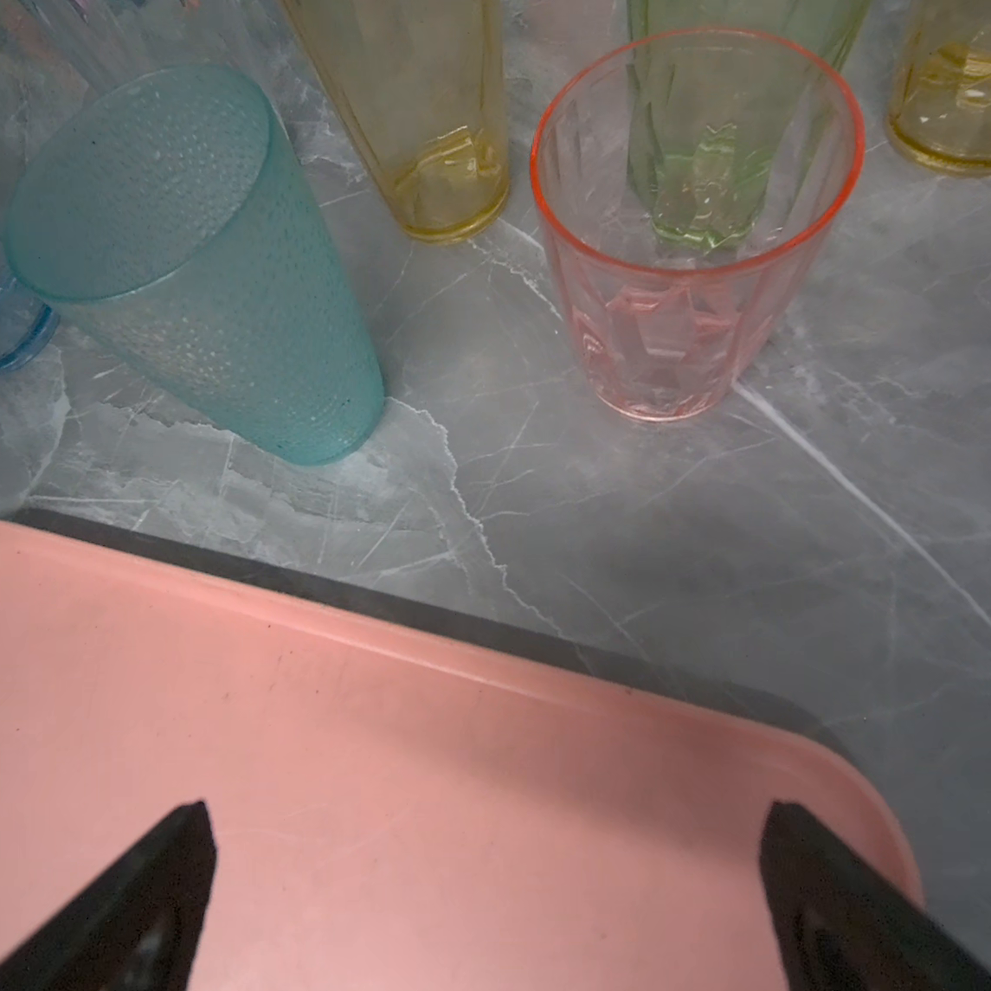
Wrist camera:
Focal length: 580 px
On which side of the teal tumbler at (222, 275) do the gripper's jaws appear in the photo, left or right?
Right
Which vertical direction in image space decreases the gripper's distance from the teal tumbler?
Up
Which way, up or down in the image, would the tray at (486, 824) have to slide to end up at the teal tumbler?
Up
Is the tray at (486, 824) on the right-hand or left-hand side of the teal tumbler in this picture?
Right
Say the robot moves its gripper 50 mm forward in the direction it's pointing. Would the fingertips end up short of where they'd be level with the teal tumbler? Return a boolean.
True
